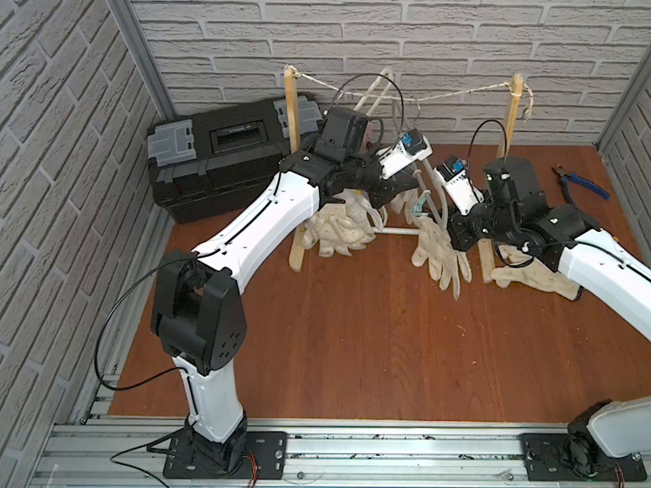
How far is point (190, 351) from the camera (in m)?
0.490
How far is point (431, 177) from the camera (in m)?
0.705
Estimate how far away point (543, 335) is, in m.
0.901
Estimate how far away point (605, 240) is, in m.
0.541
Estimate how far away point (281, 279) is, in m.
0.973
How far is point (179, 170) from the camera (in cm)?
93.5
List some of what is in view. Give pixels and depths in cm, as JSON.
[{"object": "black plastic toolbox", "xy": [212, 167], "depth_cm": 95.0}, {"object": "aluminium rail base", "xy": [417, 486], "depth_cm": 72.7}, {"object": "blue handled pliers", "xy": [564, 177], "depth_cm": 114.0}]
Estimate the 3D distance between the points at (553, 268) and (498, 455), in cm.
40.9
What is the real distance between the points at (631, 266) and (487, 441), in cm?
46.3
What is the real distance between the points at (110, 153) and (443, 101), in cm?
79.4
